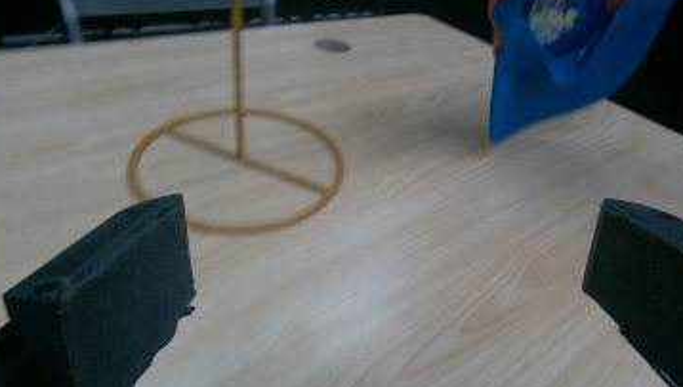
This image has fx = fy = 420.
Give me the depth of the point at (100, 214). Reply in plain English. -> The distance between the lens and the point at (100, 214) is 26.7 centimeters.
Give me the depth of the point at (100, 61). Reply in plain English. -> The distance between the lens and the point at (100, 61) is 43.5 centimeters.
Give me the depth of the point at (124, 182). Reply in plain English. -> The distance between the lens and the point at (124, 182) is 29.3 centimeters.
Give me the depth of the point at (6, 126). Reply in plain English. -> The distance between the lens and the point at (6, 126) is 32.8 centimeters.
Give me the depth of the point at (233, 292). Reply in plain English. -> The distance between the lens and the point at (233, 292) is 23.3 centimeters.
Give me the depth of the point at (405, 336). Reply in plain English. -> The distance between the lens and the point at (405, 336) is 22.3 centimeters.
